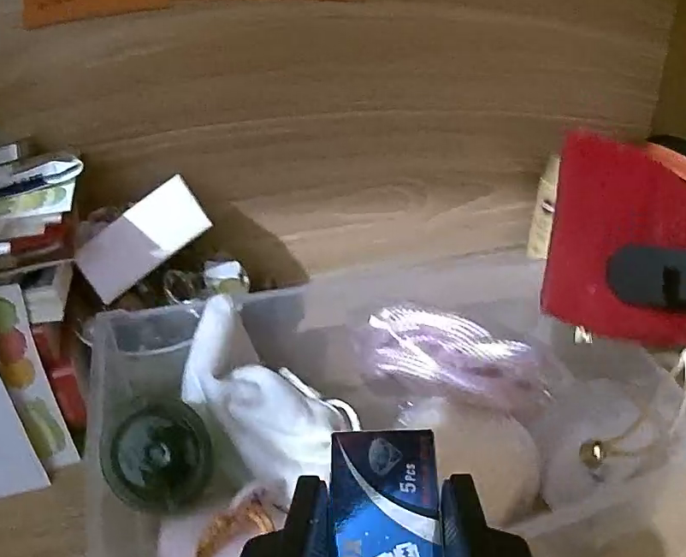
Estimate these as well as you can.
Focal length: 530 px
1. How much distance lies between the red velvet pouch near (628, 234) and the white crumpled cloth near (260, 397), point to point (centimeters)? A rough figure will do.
15 cm
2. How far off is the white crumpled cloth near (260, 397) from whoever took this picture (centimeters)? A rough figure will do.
20 cm
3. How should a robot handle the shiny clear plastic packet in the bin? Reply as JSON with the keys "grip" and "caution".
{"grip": "pinch a fold of the plastic gently", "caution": "it is thin and slippery, so lift slowly and avoid tearing it"}
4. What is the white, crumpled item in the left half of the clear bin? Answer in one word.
Cloth
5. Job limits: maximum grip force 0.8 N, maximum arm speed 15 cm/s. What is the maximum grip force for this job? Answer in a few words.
0.8 N
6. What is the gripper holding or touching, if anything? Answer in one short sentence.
It has a small blue box marked "5 Pcs" between its black fingers.
